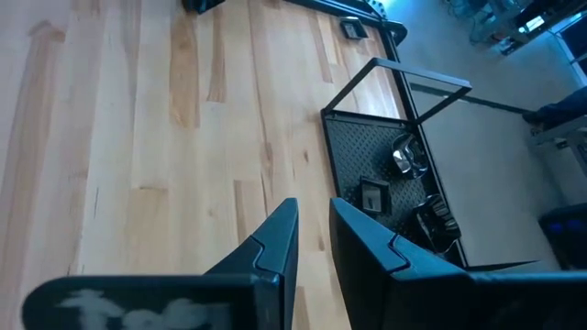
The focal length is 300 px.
Q: Find the real distance, not the image one, between the point at (179, 237) and the point at (169, 183). A rough figure will do.
A: Somewhere around 3 inches.
Q: Find the real distance, not the image one, between the point at (325, 212) and the point at (392, 197). A rough figure will do.
A: Somewhere around 6 inches.
Q: Find the real distance, not the image one, between the point at (297, 313) and the point at (282, 82). A rough figure will do.
A: Somewhere around 15 inches.
Q: What distance separates the point at (325, 212) from the camera? A rough figure will do.
A: I'd estimate 19 inches.
Q: What's the distance to the point at (392, 197) from the camera position? A rough figure will do.
A: That's 21 inches.
